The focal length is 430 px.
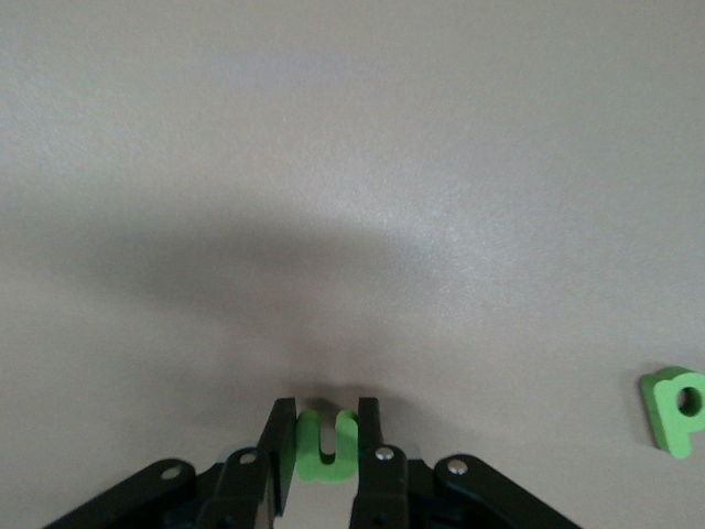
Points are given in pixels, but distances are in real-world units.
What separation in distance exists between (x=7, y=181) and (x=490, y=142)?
18.0cm

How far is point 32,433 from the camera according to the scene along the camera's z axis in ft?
0.527

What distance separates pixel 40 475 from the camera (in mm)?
162

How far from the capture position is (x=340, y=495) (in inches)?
6.55

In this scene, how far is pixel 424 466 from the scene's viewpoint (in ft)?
0.391

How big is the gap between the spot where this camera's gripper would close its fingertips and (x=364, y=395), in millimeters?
17

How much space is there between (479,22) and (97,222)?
0.160m

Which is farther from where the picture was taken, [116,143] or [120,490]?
[116,143]

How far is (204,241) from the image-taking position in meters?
0.159

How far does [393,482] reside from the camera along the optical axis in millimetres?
105

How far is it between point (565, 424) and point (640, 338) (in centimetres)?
4.5

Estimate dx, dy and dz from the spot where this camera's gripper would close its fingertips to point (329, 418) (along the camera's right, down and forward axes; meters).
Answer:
(0.001, -0.001, 0.001)

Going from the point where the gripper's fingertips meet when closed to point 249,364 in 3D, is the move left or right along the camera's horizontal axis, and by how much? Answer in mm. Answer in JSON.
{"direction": "left", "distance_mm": 29}

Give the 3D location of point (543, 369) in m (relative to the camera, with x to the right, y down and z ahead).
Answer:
(0.074, 0.041, 0.167)

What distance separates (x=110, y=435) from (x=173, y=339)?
45 mm

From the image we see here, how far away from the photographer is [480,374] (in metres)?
0.166

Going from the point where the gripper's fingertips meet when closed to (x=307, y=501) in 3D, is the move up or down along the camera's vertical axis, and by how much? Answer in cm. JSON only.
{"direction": "down", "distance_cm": 3.3}

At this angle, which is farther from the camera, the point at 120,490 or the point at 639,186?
the point at 639,186

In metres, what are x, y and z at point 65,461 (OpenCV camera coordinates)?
(-0.111, 0.075, 0.162)

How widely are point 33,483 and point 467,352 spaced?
17.4cm

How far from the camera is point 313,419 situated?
15.3 centimetres

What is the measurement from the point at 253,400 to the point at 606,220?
0.153 m

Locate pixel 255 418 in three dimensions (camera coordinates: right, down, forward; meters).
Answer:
(-0.038, 0.058, 0.163)

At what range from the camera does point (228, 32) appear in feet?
0.507
